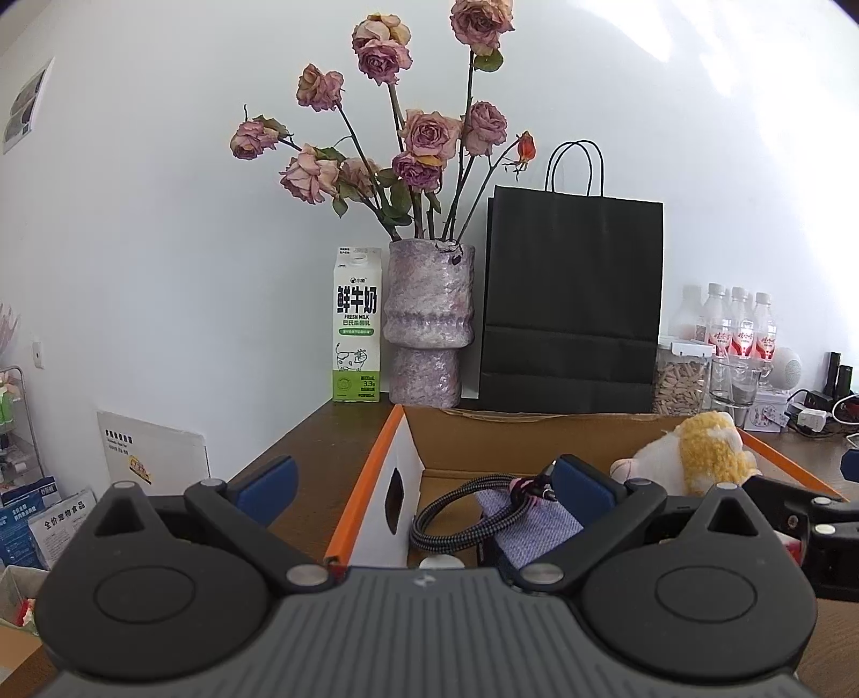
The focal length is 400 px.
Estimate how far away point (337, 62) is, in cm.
59.2
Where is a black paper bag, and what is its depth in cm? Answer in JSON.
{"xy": [574, 267], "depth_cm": 52.2}
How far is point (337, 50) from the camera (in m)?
0.586
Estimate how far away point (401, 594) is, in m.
0.054
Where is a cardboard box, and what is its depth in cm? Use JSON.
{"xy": [424, 451], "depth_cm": 37.0}
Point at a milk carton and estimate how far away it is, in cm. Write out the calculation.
Position in the image: (359, 265)
Edge pixels: (356, 400), (358, 247)
Size in the image = sqrt((358 - 356)^2 + (400 - 247)^2) = 153 px
True size ≈ 23.3 cm
Distance = focal length * true size / size in the image = 400 * 23.3 / 153 = 60.9 cm
